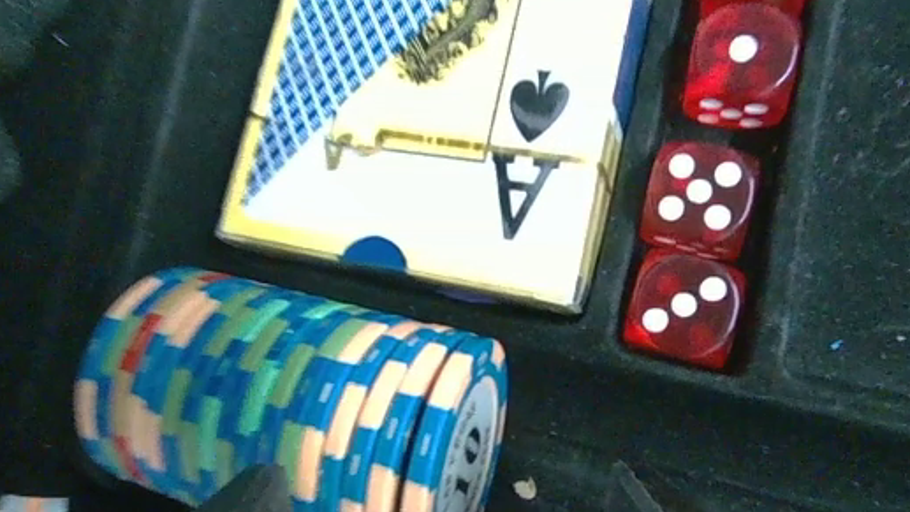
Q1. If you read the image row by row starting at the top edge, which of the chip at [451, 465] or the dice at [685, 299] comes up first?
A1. The dice.

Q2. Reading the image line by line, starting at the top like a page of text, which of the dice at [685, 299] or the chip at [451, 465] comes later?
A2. The chip.

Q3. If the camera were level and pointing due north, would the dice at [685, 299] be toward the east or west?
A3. East.

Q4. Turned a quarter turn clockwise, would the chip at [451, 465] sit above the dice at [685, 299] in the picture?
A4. Yes.

